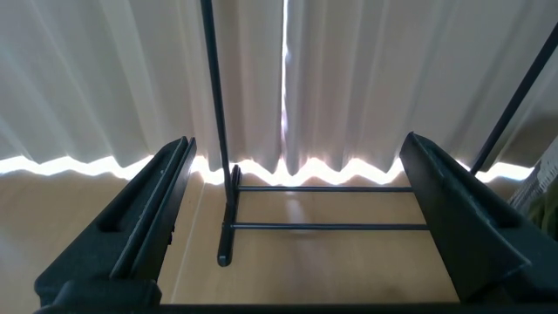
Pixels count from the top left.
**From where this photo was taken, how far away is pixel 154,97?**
Pixel 154,97 sits about 37.0 in away.

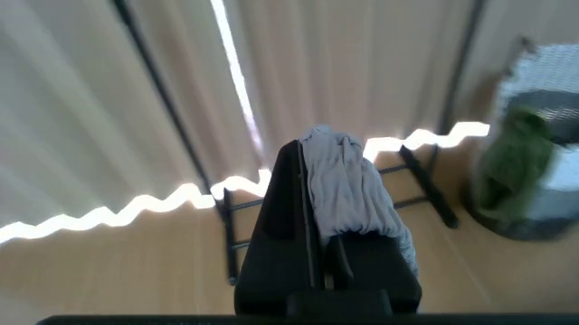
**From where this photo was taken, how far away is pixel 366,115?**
Pixel 366,115 sits about 43.6 in away.

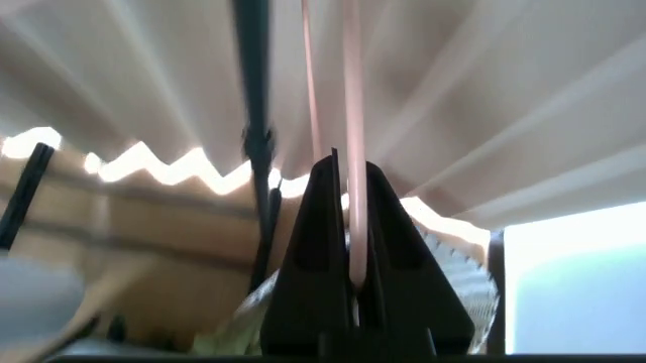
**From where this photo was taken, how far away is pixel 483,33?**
Pixel 483,33 sits about 14.7 in away.

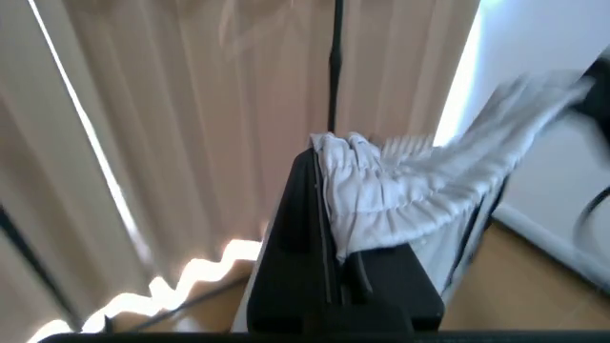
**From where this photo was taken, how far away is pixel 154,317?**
Pixel 154,317 sits about 42.1 in away.

